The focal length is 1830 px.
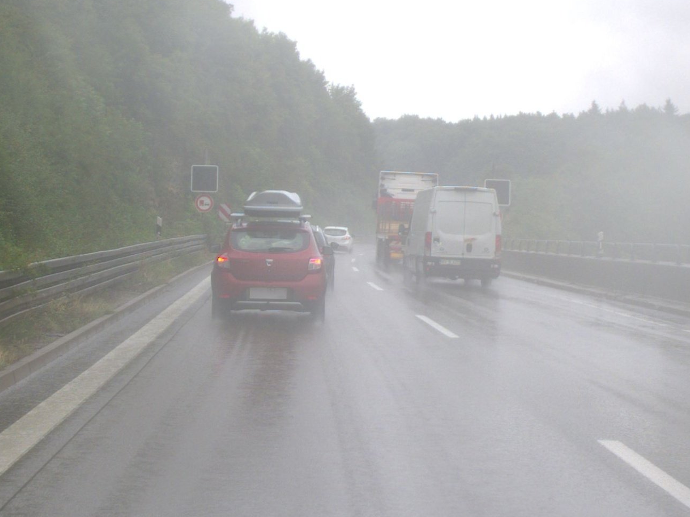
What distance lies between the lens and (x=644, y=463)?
11.8 metres

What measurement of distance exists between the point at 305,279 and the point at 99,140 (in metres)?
17.4

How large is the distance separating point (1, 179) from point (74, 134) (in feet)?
25.8

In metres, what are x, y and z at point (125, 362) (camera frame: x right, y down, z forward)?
(-2.26, 1.07, 18.78)

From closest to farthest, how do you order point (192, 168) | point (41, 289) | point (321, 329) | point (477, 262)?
point (41, 289) < point (321, 329) < point (477, 262) < point (192, 168)

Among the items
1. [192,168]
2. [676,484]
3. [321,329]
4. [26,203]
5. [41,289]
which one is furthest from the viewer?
[192,168]

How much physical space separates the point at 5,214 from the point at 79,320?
10.2 meters

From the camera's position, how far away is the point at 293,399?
86.0ft

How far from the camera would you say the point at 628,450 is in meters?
12.5

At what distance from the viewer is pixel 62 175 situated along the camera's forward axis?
36.3m

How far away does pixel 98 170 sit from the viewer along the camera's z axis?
42.7m

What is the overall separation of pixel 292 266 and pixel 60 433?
13.7 meters

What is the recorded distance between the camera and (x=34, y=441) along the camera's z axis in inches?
491

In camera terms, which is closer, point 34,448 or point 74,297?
point 34,448

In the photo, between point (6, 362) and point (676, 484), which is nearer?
point (676, 484)

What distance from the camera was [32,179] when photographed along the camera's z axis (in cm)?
3373

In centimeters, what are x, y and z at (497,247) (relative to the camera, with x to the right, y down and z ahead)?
(378, -27, 4526)

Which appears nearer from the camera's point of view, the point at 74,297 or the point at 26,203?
the point at 74,297

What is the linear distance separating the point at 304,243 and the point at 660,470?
15.3 metres

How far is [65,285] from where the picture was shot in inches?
974

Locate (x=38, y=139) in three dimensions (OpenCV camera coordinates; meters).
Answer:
(-6.21, -2.40, 37.08)

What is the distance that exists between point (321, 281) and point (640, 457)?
1427 cm

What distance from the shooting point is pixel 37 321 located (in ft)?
68.7
